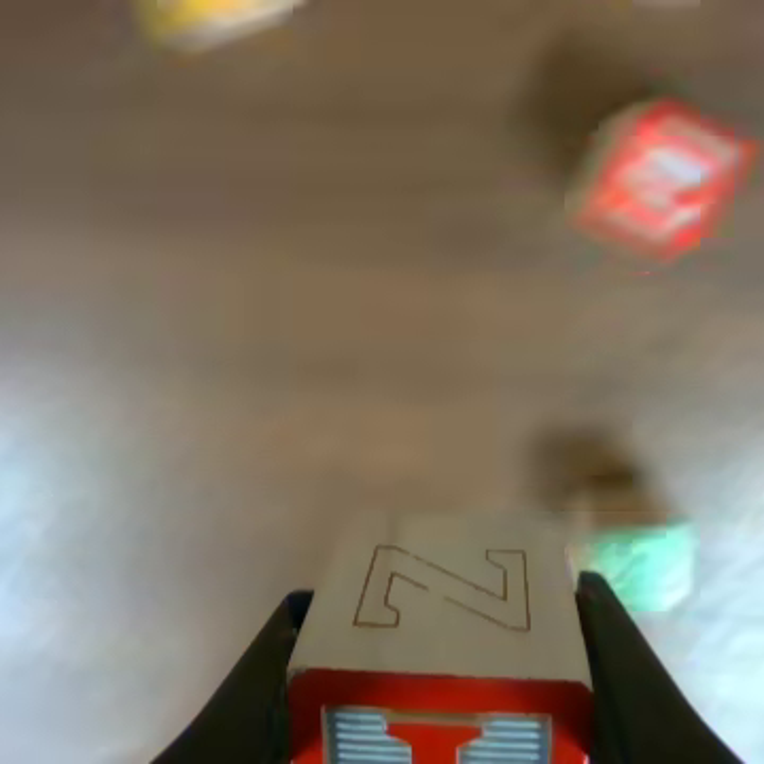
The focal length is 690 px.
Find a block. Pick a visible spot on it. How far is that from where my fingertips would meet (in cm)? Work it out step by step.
Where the fingertips would meet: at (422, 627), depth ≈ 9.5 cm
Block: at (440, 661), depth ≈ 7.1 cm
Ahead = object depth − fingertip depth = 7.1 − 9.5 = -2.4 cm
Right of the fingertips ≈ 0.2 cm
Down from the fingertips ≈ -0.5 cm
Total distance = √(ahead² + right² + down²) = √((-2.4)² + 0.2² + (-0.5)²) = 2.5 cm
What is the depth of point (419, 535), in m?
0.095
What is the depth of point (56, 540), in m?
0.252
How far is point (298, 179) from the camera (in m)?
0.208
